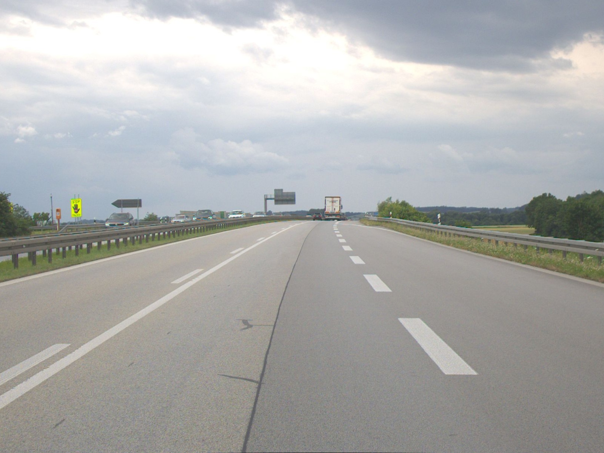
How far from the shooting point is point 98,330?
15.1 meters

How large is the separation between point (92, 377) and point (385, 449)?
409 centimetres

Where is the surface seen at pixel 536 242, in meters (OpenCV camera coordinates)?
(7.38, 0.49, 40.70)

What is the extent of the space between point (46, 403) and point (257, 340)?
491 centimetres

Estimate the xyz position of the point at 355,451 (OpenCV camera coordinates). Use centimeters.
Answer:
(32, 136, 785)

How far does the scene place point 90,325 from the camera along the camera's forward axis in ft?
51.9

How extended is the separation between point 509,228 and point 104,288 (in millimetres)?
23585

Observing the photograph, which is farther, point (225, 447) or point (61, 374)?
point (61, 374)

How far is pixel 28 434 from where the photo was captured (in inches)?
331

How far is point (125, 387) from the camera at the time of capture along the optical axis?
10.6 meters

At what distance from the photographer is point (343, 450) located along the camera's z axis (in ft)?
26.2

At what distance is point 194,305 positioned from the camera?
750 inches

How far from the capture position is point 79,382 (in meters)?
10.9

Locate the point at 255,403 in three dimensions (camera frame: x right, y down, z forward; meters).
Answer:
(-0.36, 1.34, 9.84)

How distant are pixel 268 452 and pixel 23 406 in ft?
8.48

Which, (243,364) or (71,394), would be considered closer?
(71,394)

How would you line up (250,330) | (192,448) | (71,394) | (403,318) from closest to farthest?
(192,448) → (71,394) → (250,330) → (403,318)

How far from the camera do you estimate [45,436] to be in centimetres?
832

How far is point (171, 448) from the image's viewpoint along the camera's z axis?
7970 millimetres

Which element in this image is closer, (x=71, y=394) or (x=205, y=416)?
(x=205, y=416)

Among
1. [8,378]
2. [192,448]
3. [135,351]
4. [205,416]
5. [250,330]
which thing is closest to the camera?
[192,448]

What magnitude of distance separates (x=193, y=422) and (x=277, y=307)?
1037 cm

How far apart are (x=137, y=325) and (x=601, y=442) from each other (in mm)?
8493
